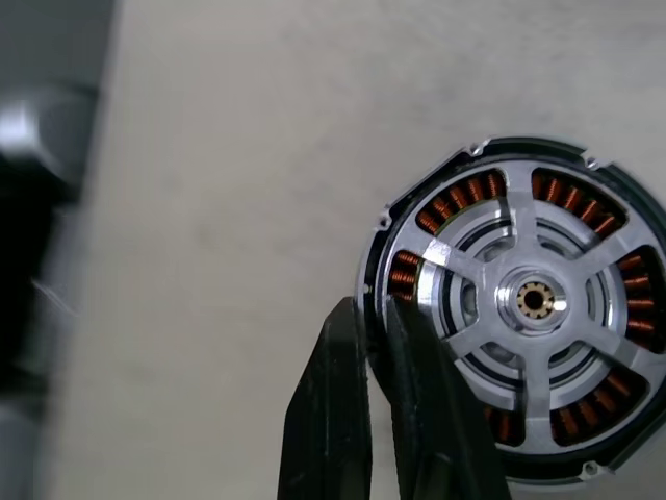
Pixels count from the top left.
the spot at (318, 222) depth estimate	15.1 cm.
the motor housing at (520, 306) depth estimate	9.3 cm.
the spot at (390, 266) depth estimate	9.8 cm.
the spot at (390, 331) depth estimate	8.4 cm.
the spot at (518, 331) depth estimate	9.1 cm.
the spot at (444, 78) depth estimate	16.0 cm.
